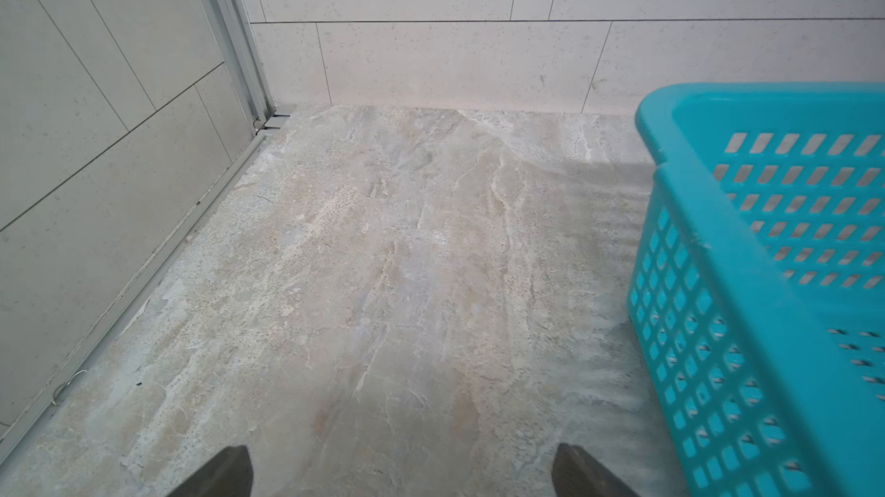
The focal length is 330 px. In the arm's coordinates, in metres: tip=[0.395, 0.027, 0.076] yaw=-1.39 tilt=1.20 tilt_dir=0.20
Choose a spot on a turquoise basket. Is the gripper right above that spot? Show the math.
Turquoise basket: at (756, 294)
Spot straight below the gripper: (419, 492)
Error right in the picture ≈ 0.098 m
Error up in the picture ≈ 0.028 m
Picture right, in the arm's axes = (cos(yaw), sin(yaw)) = (cos(-1.39), sin(-1.39)) = (0.180, -0.984)
Picture up, in the arm's axes = (-sin(yaw), cos(yaw)) = (0.984, 0.180)
Move = error right × picture right + error up × picture up = 0.098 × (0.180, -0.984) + 0.028 × (0.984, 0.180) = (0.045, -0.091) m
Target = tip + move = (0.395, 0.027) + (0.045, -0.091) = (0.440, -0.064) m
Length of the move = √(0.045² + (-0.091)²) = 0.102 m
Lined up (within 0.02 m)? 0.102 ≥ 0.02, so no
